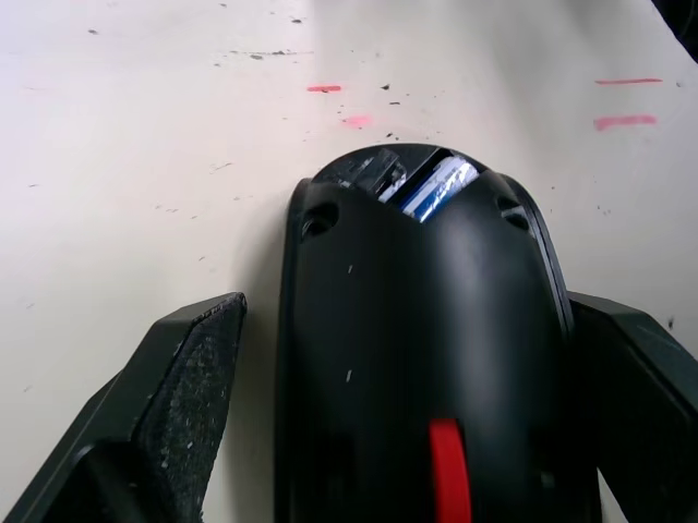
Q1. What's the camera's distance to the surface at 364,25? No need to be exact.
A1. Maybe 16 cm.

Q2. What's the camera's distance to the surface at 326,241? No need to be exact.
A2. Maybe 9 cm.

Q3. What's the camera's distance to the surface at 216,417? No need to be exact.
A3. Maybe 8 cm.

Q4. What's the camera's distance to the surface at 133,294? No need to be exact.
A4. Maybe 11 cm.

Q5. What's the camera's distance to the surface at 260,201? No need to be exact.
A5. Maybe 12 cm.

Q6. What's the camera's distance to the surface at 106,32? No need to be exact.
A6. Maybe 16 cm.

